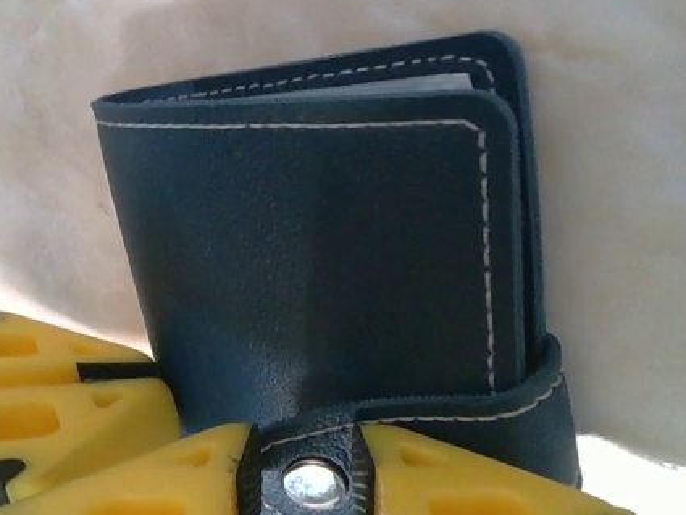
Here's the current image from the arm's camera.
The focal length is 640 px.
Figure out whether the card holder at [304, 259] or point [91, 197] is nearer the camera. card holder at [304, 259]
